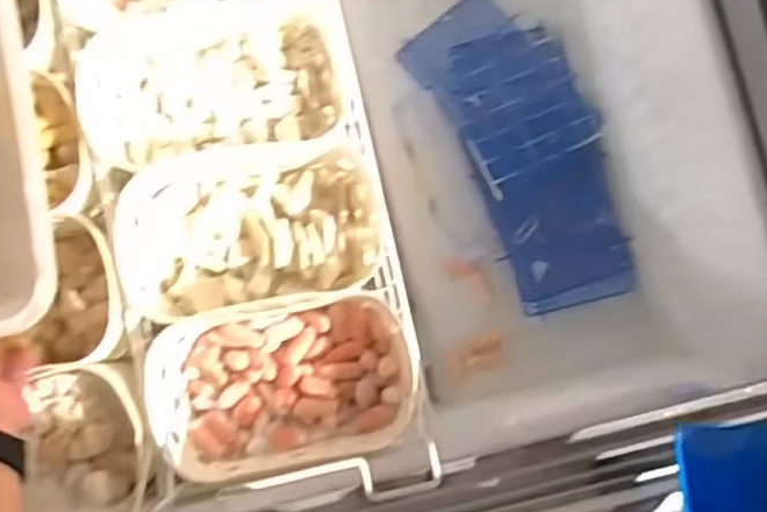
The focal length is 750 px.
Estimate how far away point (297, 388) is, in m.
0.72
